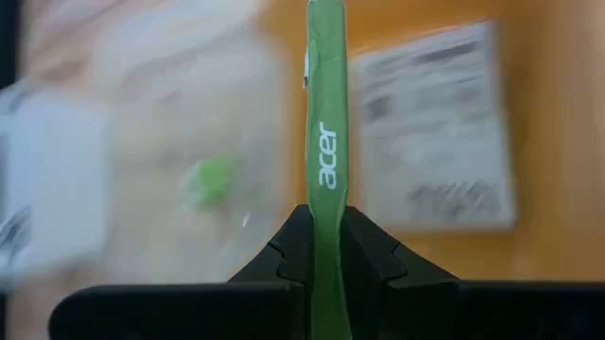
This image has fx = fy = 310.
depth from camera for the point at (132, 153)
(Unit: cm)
36.1
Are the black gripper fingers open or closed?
Closed on the strap
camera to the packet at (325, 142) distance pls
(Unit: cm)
10.3
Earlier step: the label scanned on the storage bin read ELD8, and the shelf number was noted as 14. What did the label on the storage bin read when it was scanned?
The storage bin's label read ELD8.
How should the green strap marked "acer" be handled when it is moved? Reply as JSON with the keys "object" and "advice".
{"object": "green acer strap", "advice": "Hold it firmly and move it slowly so that the flexible fabric does not slip, twist or snag."}
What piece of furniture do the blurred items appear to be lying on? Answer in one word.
Table
